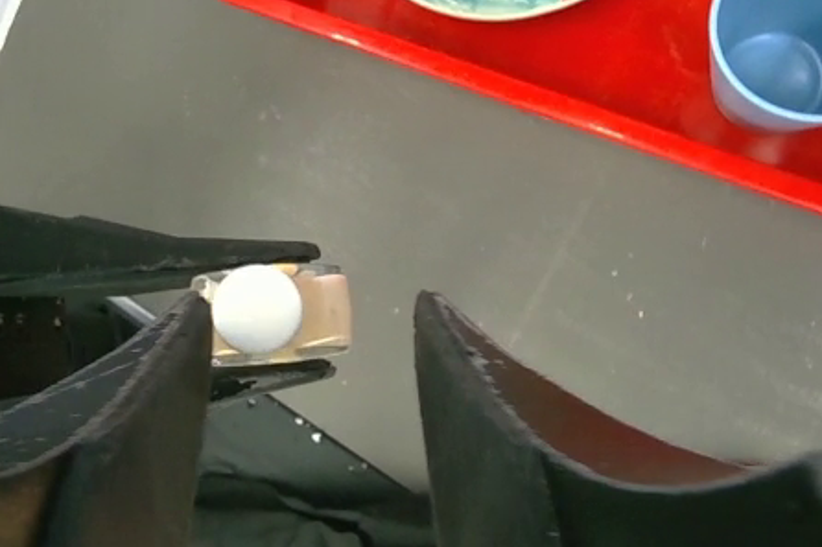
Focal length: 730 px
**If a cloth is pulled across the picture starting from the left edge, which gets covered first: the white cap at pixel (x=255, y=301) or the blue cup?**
the white cap

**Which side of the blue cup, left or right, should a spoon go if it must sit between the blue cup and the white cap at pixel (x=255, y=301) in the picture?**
left

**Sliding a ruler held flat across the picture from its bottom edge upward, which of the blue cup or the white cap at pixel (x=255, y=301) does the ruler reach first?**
the white cap

